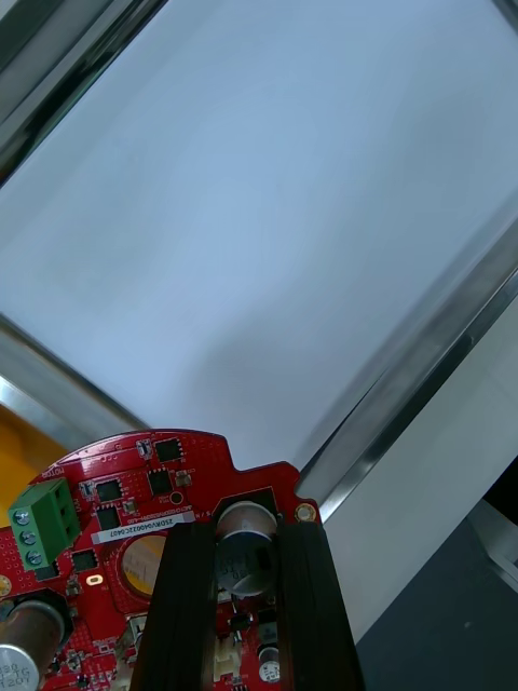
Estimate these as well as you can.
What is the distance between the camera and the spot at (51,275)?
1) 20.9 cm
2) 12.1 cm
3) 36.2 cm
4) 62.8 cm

1) 20.9 cm

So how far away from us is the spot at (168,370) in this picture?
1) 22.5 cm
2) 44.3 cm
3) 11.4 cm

1) 22.5 cm

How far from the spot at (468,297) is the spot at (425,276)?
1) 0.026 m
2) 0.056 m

1) 0.026 m

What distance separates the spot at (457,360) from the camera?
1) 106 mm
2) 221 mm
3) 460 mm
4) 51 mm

2) 221 mm

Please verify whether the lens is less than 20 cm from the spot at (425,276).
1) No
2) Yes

1) No

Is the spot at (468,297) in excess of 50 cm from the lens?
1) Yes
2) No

2) No

